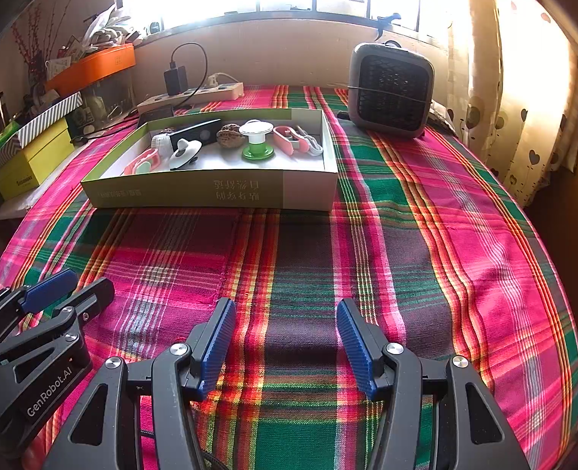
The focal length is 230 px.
Is the spot at (445, 319) at less than 6 cm from the camera? Answer yes or no.

No.

Camera distance of the spot at (468, 194)? Report lengths in centimetres.

About 21.1 cm.

In this picture, how far from the camera is the spot at (333, 340)? Report lengths in centimetres.

About 11.2 cm.

What distance is the spot at (218, 244) from the camera at? Report lengths in centimetres.

About 15.7 cm.

